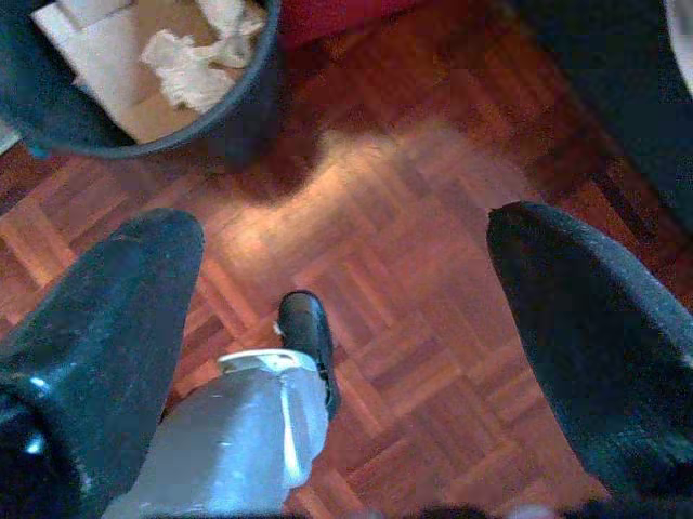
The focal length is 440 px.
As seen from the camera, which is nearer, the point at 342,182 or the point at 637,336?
the point at 637,336

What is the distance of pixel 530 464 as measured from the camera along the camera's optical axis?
0.65m

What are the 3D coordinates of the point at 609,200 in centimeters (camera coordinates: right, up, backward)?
(39.0, 7.9, -63.8)

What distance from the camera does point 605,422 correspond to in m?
0.07

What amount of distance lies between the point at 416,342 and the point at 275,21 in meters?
0.46

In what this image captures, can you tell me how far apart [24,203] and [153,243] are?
0.77m

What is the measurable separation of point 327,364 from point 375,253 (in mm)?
175

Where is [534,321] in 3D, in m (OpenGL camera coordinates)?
(0.038, -0.013, -0.086)

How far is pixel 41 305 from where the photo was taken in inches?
2.48

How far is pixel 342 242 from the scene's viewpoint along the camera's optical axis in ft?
2.15

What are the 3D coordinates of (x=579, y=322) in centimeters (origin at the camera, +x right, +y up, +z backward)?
(3.9, -1.1, -7.2)

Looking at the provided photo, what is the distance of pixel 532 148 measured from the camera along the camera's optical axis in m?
0.64

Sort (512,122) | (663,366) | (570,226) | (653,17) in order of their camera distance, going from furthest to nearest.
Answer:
1. (512,122)
2. (653,17)
3. (570,226)
4. (663,366)

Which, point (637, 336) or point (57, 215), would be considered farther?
point (57, 215)

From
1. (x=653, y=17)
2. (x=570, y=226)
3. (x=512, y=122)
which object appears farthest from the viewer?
(x=512, y=122)

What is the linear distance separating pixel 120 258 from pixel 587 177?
0.70 metres

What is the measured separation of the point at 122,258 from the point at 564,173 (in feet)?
2.24

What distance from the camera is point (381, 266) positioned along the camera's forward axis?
25.62 inches

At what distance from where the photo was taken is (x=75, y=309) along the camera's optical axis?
0.197ft

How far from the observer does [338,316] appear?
0.66 meters

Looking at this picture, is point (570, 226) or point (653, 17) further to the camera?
point (653, 17)

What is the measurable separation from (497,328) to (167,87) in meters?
0.54

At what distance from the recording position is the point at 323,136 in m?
0.65
